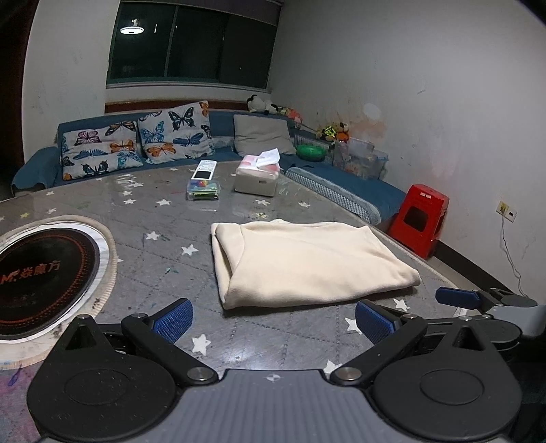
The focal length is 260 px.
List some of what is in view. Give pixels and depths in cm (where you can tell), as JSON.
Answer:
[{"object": "cream garment", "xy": [307, 262], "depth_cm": 30.3}, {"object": "tissue box", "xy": [258, 176], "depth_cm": 51.1}, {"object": "small clear box", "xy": [203, 190]}, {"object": "round black induction hob", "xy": [44, 276]}, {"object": "red stool", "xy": [421, 220], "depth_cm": 156.2}, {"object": "grey star-patterned table", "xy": [164, 259], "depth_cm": 30.6}]

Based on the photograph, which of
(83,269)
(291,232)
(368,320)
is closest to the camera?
(368,320)

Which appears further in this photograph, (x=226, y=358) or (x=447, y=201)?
(x=447, y=201)

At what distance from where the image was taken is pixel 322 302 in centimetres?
27.7

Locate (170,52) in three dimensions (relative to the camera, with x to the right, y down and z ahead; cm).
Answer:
(-114.9, -205.9, 204.4)

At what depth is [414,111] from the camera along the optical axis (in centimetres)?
166.6

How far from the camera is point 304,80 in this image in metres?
2.471

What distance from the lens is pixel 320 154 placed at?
218.7 centimetres

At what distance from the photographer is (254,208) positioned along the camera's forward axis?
472 mm

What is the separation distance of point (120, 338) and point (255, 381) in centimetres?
6.1

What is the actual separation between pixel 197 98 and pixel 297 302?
2682 millimetres

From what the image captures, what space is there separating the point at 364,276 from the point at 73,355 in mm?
307

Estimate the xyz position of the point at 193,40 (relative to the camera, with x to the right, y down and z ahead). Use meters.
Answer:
(-0.921, -2.262, 2.112)

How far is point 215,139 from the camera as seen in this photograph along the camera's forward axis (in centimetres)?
208.4

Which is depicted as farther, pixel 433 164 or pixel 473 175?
pixel 433 164

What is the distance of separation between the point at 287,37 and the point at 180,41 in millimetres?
1325

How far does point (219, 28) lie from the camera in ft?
7.145

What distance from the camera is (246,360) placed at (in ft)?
0.684
